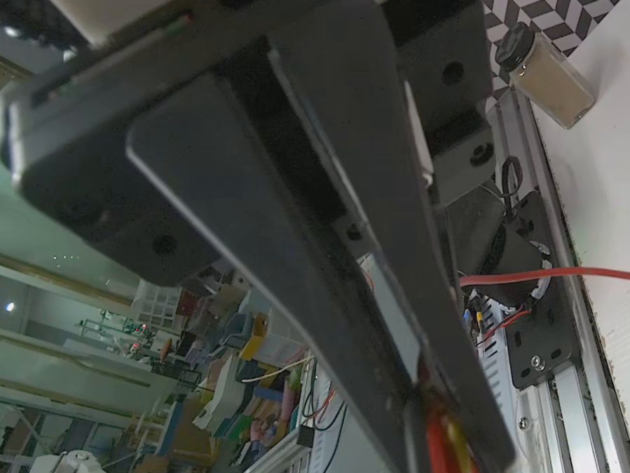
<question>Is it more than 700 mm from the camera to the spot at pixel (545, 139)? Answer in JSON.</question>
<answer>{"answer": false}</answer>
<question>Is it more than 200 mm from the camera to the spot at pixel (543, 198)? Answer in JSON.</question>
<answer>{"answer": true}</answer>
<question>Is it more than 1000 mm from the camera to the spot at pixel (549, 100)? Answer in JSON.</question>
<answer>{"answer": false}</answer>
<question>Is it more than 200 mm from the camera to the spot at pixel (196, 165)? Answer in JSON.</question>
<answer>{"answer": false}</answer>
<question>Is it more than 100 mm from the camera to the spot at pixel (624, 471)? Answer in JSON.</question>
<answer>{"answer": true}</answer>
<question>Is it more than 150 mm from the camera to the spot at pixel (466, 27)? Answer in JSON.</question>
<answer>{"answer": false}</answer>
